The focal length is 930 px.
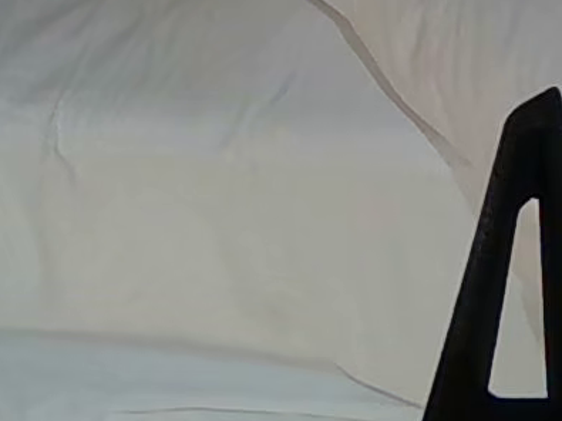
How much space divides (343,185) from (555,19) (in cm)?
15.3

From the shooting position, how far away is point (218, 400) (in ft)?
2.120

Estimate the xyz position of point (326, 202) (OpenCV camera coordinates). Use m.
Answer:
(0.026, -0.005, 0.507)

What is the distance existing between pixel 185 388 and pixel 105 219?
14.3 cm

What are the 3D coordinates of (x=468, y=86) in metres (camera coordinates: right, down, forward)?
(0.083, -0.056, 0.408)

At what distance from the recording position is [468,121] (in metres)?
0.414

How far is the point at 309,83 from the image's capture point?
0.500 m

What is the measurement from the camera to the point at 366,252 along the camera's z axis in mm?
520

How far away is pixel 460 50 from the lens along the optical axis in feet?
1.346

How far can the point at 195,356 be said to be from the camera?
646 mm

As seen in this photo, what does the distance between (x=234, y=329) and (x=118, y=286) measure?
0.075m

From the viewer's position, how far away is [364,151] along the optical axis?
0.481 meters

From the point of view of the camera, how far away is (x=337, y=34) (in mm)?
505

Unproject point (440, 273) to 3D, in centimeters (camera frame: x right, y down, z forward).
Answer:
(8.7, 3.5, 50.9)

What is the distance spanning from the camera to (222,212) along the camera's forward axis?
1.774 ft
